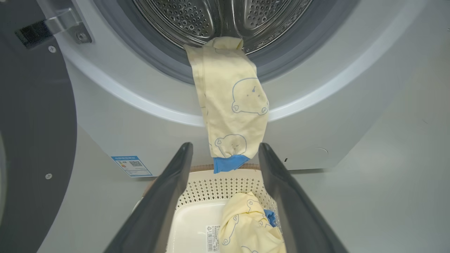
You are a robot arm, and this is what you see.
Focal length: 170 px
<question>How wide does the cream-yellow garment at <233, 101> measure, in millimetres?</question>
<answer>around 102 millimetres</answer>
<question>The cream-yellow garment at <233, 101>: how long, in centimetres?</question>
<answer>around 21.5 centimetres</answer>
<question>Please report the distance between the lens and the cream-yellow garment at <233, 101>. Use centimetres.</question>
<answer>around 26.1 centimetres</answer>
